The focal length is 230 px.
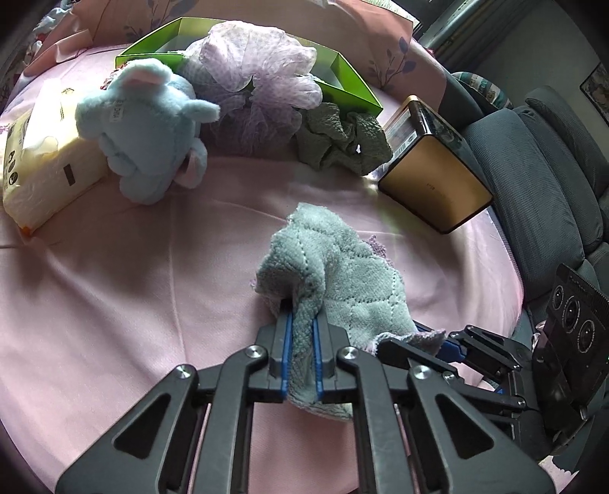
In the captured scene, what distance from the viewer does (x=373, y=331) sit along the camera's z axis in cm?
13.1

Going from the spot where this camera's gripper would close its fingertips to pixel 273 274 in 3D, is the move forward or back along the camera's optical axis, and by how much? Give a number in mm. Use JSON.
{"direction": "back", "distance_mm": 26}

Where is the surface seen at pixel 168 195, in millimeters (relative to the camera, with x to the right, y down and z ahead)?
(-98, -38, 143)

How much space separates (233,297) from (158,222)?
0.072 metres

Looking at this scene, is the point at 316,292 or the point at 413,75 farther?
the point at 413,75

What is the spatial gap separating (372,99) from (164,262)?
0.845 ft

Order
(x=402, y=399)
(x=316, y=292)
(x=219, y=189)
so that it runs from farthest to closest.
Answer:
(x=219, y=189), (x=316, y=292), (x=402, y=399)

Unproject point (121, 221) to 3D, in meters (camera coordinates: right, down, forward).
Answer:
(-0.123, -0.018, 0.120)

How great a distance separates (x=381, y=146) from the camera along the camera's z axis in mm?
207

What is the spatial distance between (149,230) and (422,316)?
22.9 centimetres

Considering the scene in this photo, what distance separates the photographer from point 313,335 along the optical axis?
0.305 feet

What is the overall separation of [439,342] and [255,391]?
0.121 meters

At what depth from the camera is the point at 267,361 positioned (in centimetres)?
7.6

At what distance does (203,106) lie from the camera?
3.90 inches

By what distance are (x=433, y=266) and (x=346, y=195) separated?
0.124 metres

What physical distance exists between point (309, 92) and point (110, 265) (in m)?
0.183

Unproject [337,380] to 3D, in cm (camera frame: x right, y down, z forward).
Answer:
(1.0, 4.3, 6.7)

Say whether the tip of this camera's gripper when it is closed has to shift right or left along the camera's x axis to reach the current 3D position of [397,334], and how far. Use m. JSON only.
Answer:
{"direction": "right", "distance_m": 0.059}

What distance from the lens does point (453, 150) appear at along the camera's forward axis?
0.608 feet

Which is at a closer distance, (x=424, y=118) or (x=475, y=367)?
(x=475, y=367)

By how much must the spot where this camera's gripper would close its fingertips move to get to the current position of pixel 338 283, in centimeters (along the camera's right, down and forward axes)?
(1.9, -1.5, 0.3)

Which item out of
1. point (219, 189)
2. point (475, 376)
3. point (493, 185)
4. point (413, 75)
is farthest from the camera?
point (493, 185)

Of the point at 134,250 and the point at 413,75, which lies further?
the point at 413,75

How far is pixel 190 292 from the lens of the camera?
0.123 meters

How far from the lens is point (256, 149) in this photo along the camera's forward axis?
184mm

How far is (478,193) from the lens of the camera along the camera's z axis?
0.676ft

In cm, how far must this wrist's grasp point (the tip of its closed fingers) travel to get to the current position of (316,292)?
3.1
